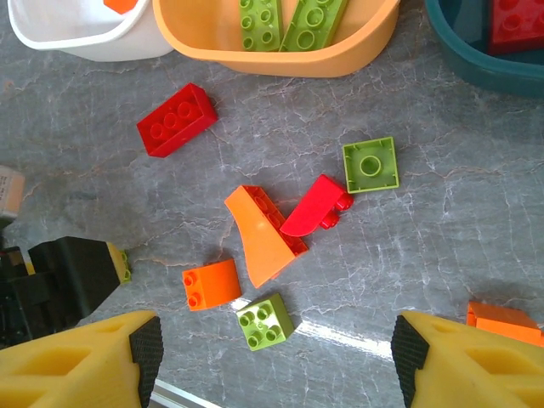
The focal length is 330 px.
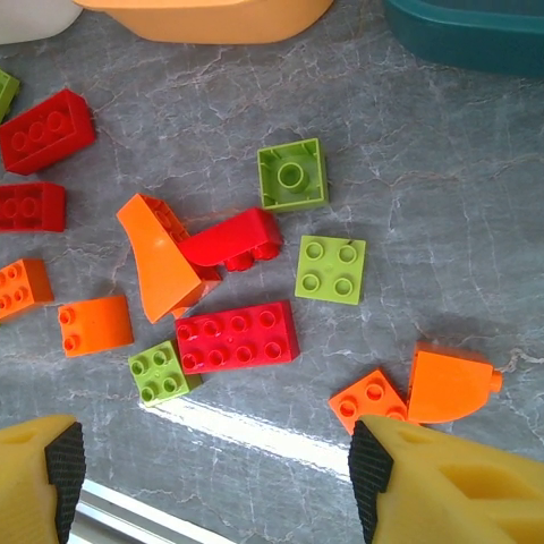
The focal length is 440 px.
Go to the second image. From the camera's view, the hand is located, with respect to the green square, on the right.
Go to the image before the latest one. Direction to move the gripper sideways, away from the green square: left.
